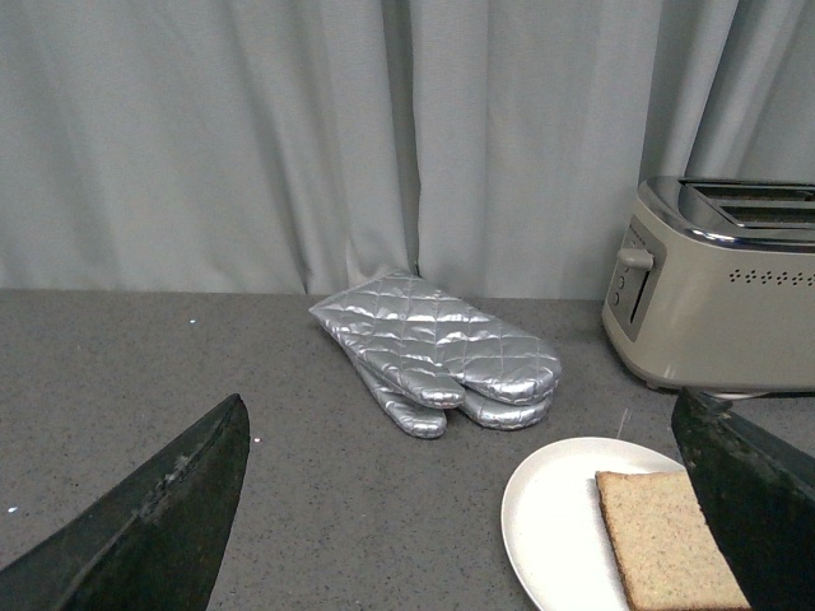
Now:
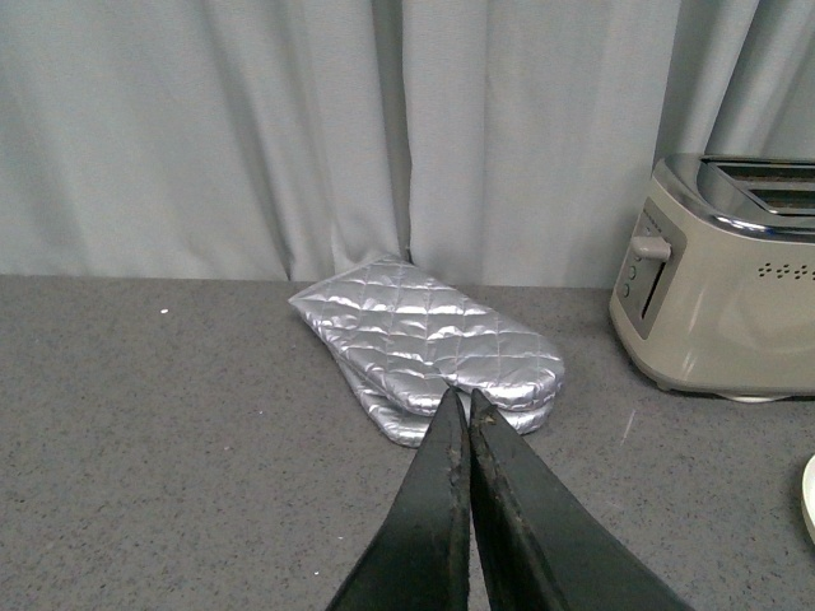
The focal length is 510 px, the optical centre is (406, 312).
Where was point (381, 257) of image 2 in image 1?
[392, 272]
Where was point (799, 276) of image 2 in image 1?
[765, 281]
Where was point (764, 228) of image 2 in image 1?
[734, 239]
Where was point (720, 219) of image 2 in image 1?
[695, 232]
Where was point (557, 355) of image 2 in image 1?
[554, 356]
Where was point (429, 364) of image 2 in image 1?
[439, 365]
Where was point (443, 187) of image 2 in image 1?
[449, 207]
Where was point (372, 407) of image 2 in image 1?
[388, 403]
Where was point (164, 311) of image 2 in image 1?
[193, 321]
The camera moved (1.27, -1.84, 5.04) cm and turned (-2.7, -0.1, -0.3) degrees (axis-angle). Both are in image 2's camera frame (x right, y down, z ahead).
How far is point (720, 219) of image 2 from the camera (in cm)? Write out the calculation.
In image 1: (695, 232)
Lens distortion: small
Without the rotation = (695, 232) rotated by (2.7, 0.1, 0.3) degrees = (699, 209)
Shift in x = 699 - 720 = -21 px
Pixels from centre = 699 - 406 = 293 px
Depth = (focal length · move right - pixels from centre · move ahead) / shift = (510 · 1.27 - 293 · 5.04) / (-21) = (647.7 - 1476.72) / (-21) = -829.02 / (-21) = 39.5 cm
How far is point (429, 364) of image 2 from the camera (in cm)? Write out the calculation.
In image 1: (439, 365)
Lens distortion: small
Without the rotation = (439, 365) rotated by (2.7, 0.1, 0.3) degrees = (440, 341)
Shift in y = 341 - 364 = -23 px
Pixels from centre = 341 - 312 = 29 px
Depth = (focal length · move down - pixels from centre · move ahead) / shift = (510 · (-1.84) - 29 · 5.04) / (-23) = (-938.4 - 146.16) / (-23) = -1084.56 / (-23) = 47.2 cm
